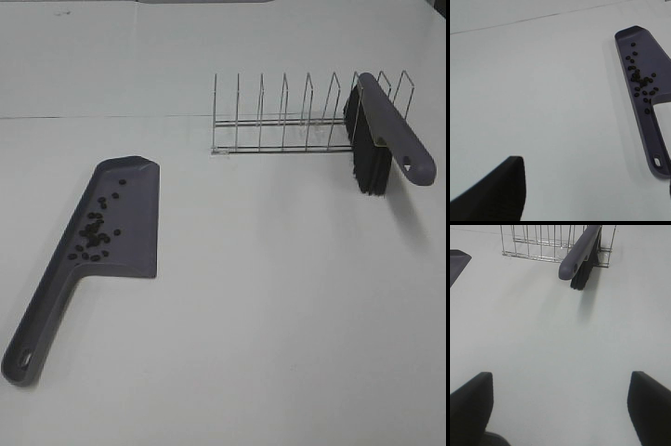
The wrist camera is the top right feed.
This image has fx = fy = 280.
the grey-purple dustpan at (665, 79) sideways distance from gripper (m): right: 0.132
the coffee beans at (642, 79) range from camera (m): 0.514
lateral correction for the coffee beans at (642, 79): right
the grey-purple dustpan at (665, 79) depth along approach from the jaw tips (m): 0.388
